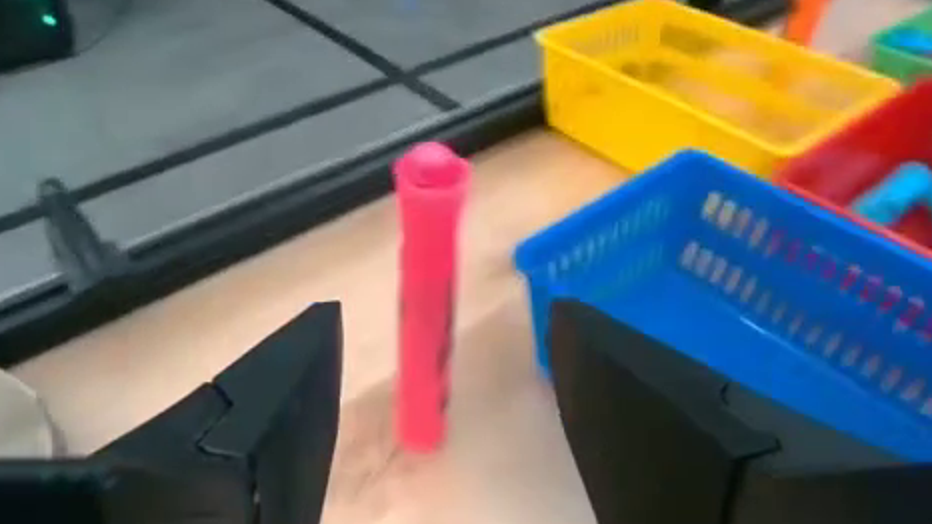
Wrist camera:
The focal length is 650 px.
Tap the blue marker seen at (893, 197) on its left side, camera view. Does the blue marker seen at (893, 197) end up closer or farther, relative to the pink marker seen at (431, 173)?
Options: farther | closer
farther
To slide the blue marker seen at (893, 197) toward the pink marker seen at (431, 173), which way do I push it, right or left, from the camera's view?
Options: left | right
left
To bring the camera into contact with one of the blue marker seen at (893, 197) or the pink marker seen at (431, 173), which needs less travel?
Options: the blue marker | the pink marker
the pink marker
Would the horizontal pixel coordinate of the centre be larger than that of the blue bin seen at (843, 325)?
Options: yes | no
no
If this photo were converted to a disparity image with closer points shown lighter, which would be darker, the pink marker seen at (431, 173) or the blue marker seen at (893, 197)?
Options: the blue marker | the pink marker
the blue marker
